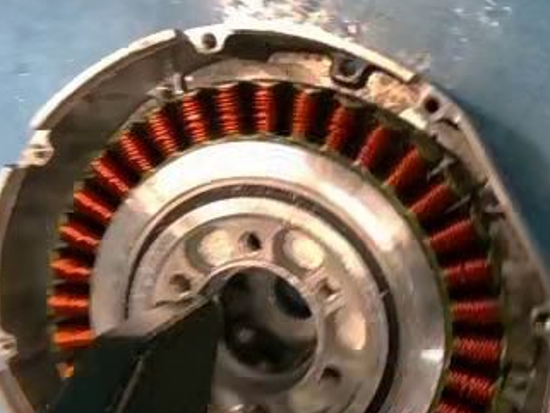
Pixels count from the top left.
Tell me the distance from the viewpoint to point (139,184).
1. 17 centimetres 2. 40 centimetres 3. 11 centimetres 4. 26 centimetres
3.
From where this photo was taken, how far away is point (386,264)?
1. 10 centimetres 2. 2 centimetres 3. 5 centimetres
1.
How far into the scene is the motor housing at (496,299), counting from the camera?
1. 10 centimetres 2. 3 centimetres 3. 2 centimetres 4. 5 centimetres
1.
